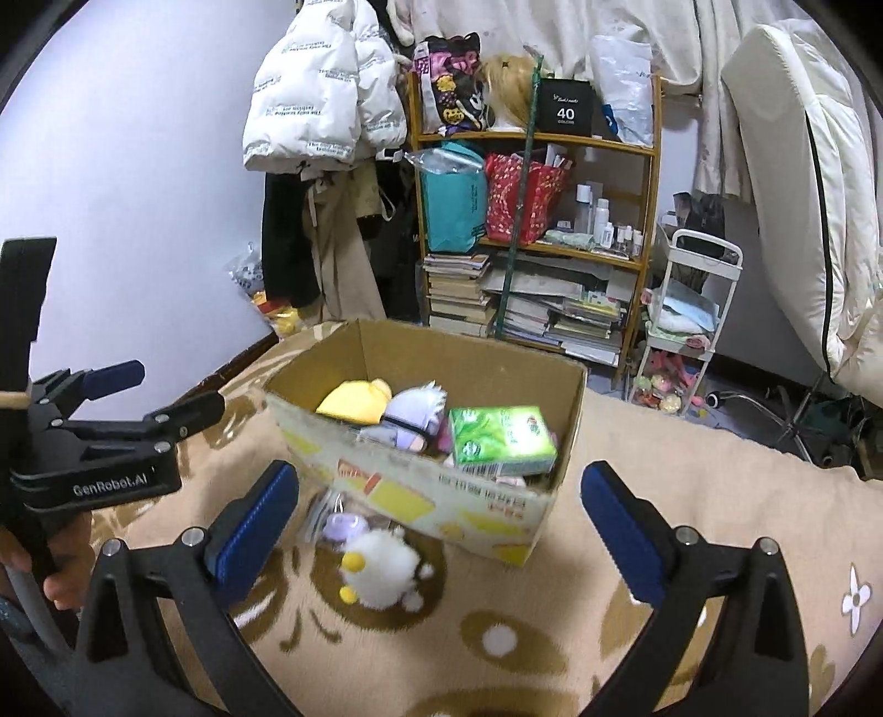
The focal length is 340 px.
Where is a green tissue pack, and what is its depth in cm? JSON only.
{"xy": [499, 440], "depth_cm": 23.7}
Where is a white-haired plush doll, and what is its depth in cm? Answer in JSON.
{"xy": [414, 413], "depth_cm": 28.1}
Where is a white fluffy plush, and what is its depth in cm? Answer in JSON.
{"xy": [380, 565], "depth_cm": 20.6}
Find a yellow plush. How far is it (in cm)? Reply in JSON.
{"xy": [356, 403], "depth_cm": 32.3}
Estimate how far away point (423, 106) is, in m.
0.768
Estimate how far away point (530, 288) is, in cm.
98.8
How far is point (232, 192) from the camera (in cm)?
90.6
